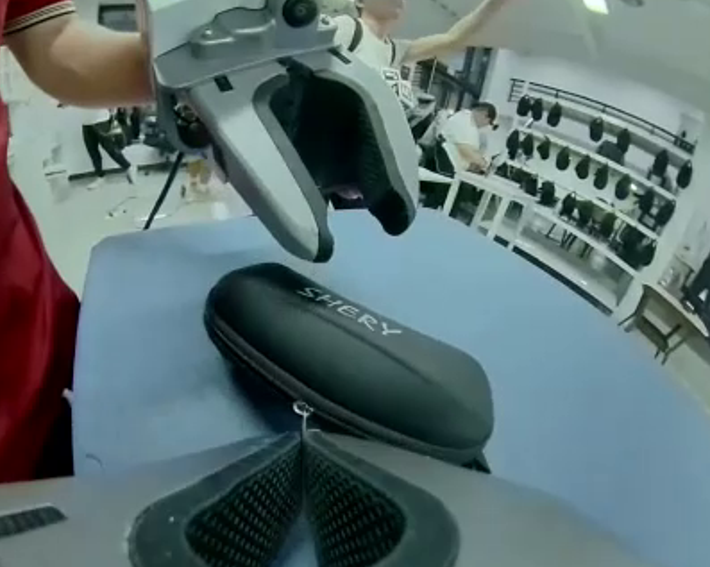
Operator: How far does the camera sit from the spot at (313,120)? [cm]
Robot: 13.7 cm
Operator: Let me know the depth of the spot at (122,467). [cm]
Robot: 9.4 cm
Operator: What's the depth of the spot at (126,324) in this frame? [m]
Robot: 0.156 m
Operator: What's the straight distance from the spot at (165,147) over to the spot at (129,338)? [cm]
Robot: 453.6 cm
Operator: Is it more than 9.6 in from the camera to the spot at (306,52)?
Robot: No
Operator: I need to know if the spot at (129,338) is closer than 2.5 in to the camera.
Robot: No
